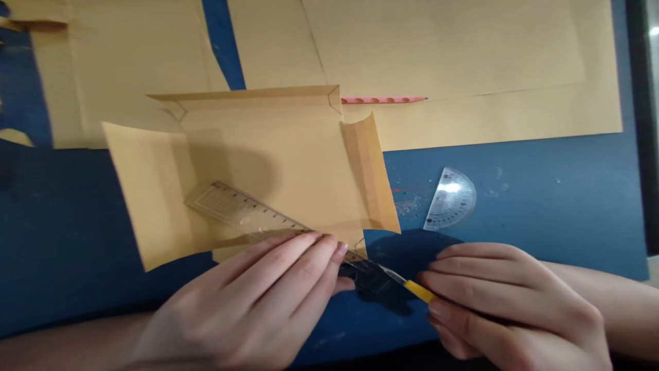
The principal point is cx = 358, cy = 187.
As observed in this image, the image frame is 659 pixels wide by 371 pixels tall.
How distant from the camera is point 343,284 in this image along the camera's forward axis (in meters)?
0.14

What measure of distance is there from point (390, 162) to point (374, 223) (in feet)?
0.26

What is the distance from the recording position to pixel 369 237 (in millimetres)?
162

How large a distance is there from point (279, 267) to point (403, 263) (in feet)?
0.41

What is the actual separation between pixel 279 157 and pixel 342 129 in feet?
0.22

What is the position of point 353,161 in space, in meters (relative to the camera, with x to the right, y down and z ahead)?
(-0.005, -0.032, 0.154)

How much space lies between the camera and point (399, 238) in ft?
0.55

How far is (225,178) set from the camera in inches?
5.61

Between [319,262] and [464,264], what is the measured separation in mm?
98

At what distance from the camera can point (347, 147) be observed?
154mm

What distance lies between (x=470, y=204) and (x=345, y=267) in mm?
155

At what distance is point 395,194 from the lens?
0.541 feet

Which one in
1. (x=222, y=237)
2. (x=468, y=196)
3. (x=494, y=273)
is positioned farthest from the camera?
(x=468, y=196)

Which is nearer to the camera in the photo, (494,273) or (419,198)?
(494,273)

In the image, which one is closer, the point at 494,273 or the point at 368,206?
the point at 494,273

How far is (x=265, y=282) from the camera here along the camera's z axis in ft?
0.31

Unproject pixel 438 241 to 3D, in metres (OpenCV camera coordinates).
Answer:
(0.084, 0.076, 0.174)

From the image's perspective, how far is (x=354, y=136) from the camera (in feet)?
0.50

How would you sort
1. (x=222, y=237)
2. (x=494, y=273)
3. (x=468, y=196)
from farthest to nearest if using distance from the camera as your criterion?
(x=468, y=196) > (x=222, y=237) > (x=494, y=273)

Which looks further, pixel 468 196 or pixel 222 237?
pixel 468 196

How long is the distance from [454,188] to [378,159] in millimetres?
100

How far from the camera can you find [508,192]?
0.19 metres

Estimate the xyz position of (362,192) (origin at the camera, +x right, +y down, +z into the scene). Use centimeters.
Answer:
(0.4, 0.7, 15.6)
